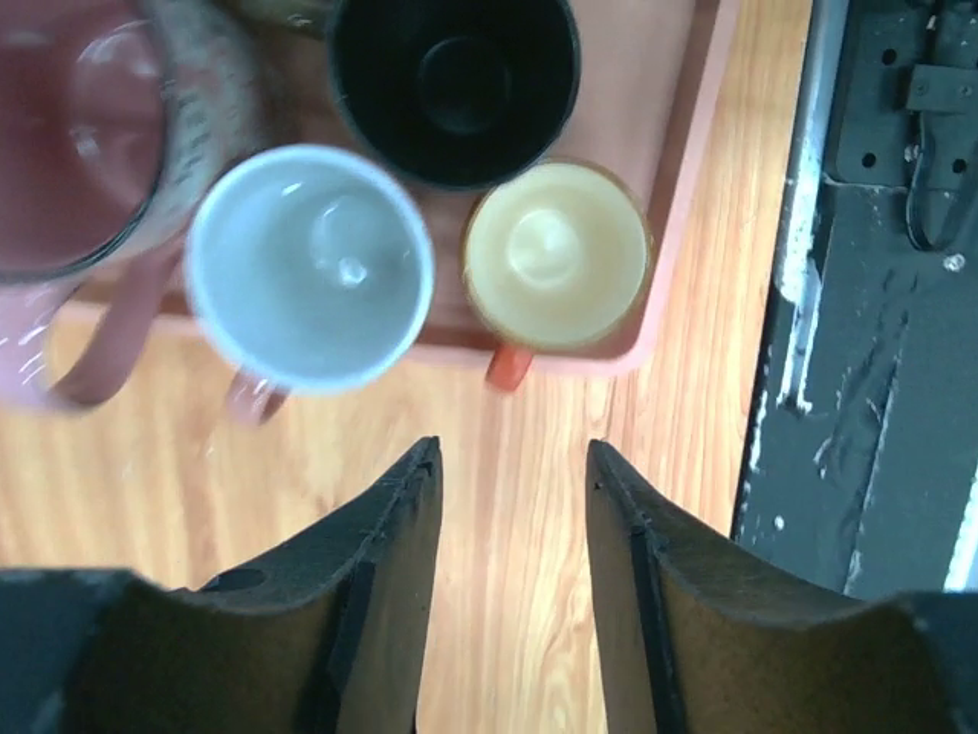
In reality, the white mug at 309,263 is 0.067 metres wide.
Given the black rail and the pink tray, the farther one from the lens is the black rail.
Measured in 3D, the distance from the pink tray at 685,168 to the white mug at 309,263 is 0.148 metres.
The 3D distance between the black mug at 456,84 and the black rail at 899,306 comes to 0.220 metres.
